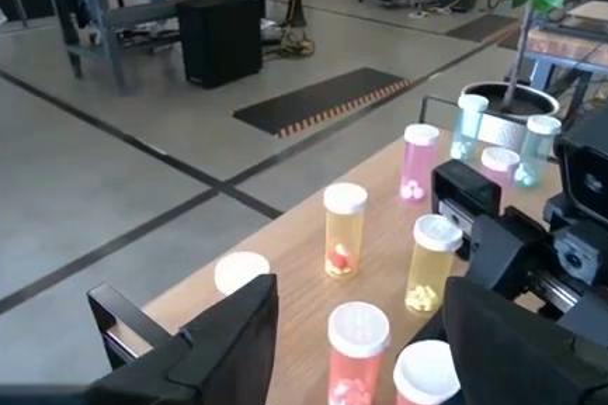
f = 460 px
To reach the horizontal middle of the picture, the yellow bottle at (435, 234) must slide left.
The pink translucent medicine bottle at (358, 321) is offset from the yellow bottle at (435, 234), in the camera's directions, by 4.6 centimetres left, 3.6 centimetres down and 5.5 centimetres back.
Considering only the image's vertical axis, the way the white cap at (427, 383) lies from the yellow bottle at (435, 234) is down.
